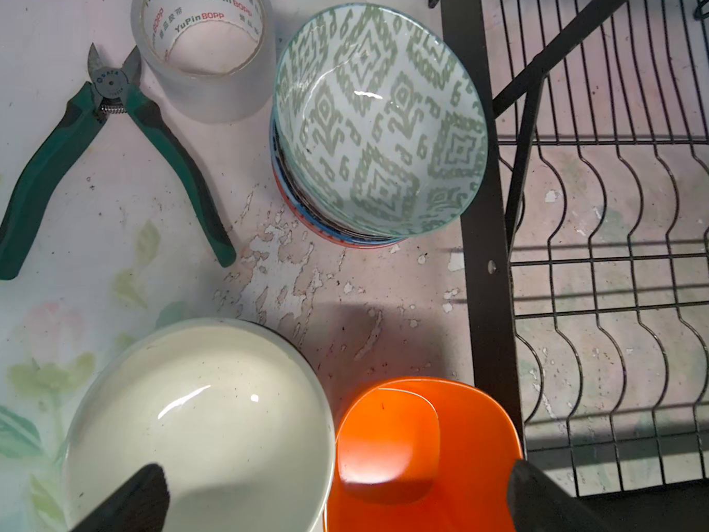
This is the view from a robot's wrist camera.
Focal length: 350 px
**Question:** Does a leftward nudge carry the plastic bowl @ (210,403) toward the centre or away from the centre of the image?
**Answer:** away from the centre

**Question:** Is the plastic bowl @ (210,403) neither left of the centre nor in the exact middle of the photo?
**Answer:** no

